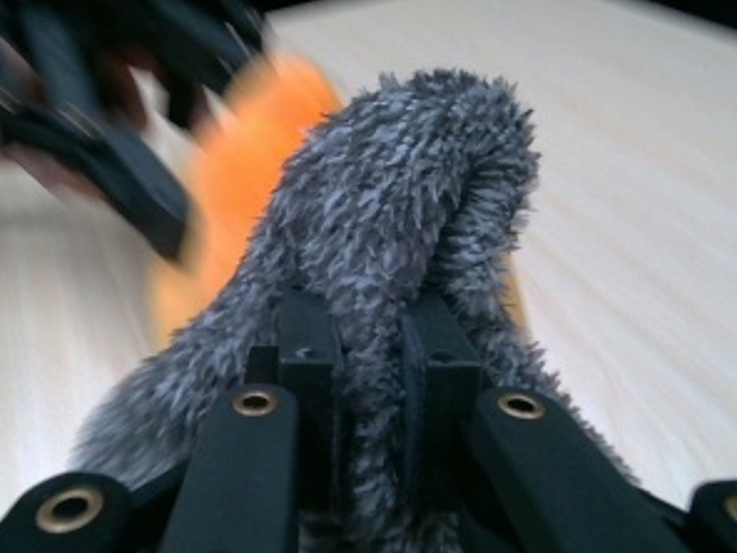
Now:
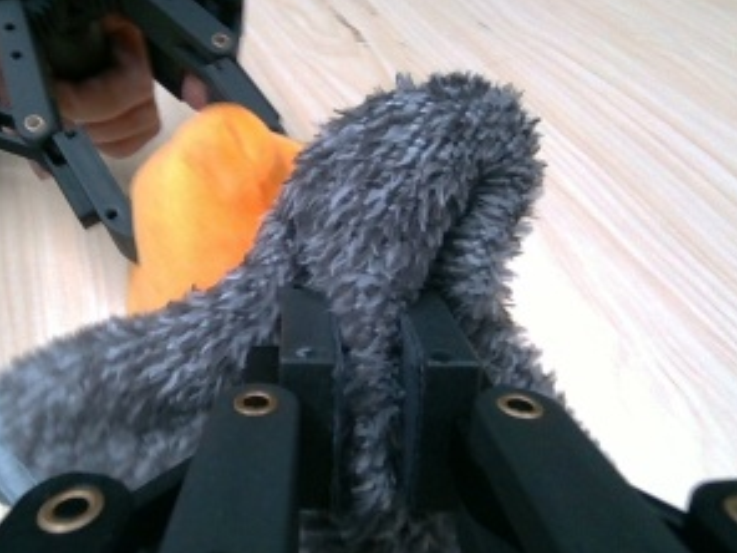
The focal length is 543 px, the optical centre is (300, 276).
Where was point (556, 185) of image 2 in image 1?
[531, 238]
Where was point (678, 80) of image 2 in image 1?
[628, 144]
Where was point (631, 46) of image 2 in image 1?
[582, 114]
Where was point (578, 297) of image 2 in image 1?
[564, 342]
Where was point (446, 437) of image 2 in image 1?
on the gripper
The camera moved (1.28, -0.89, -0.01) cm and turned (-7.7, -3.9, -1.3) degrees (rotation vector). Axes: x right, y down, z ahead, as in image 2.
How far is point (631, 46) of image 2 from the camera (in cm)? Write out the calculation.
Match in image 1: (582, 114)
Lens distortion: small
Corrected for the turn = (582, 114) rotated by (7.7, 3.9, 1.3) degrees = (652, 30)
Parallax in x = 652 - 631 = 21 px
Pixels from centre = 652 - 300 = 352 px
Depth = (focal length * move right - pixels from centre * move ahead) / parallax = (543 * 1.28 - 352 * (-0.01)) / 21 = (695.04 - (-3.52)) / 21 = 698.56 / 21 = 33.3 cm
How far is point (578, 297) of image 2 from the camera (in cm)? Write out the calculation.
Match in image 1: (564, 342)
Lens distortion: small
Corrected for the turn = (564, 342) rotated by (7.7, 3.9, 1.3) degrees = (608, 276)
Parallax in x = 608 - 578 = 30 px
Pixels from centre = 608 - 300 = 308 px
Depth = (focal length * move right - pixels from centre * move ahead) / parallax = (543 * 1.28 - 308 * (-0.01)) / 30 = (695.04 - (-3.08)) / 30 = 698.12 / 30 = 23.3 cm
